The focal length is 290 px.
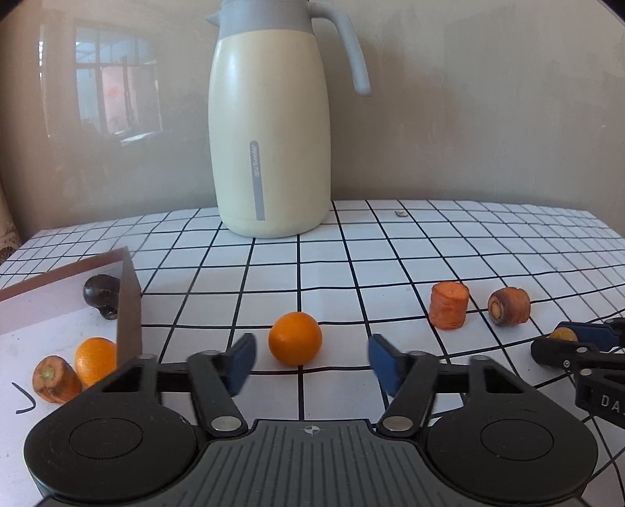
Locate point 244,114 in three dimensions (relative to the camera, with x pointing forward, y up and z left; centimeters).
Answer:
(23.7, 14.3, 6.2)

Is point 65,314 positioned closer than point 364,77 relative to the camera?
Yes

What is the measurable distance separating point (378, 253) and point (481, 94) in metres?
0.325

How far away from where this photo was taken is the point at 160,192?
40.5cm

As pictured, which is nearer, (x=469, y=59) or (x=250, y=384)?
(x=250, y=384)

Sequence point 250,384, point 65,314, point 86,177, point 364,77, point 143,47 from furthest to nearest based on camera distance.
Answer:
1. point 86,177
2. point 143,47
3. point 364,77
4. point 65,314
5. point 250,384

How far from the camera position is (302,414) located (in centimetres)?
14.4

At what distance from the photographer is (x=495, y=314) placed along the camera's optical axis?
18.7 cm

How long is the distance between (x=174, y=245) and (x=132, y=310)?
14.1 centimetres

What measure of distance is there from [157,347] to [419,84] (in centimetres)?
44.0

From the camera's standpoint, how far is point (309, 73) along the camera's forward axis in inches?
9.27

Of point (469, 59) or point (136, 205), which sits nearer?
point (469, 59)

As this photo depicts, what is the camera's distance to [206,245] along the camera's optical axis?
305 millimetres

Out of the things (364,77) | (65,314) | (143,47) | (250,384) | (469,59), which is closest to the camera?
(250,384)

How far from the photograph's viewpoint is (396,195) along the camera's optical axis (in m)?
0.425

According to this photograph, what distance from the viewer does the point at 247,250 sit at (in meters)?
0.293

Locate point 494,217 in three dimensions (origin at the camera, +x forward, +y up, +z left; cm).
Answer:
(36.1, 7.5, -26.4)

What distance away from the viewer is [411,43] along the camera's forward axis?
301mm

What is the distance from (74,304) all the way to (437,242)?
1.219ft

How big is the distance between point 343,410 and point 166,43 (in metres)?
0.479

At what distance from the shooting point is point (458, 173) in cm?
40.6

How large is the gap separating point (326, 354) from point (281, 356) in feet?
0.107

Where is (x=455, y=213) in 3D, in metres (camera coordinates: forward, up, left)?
(0.369, 0.079, -0.199)
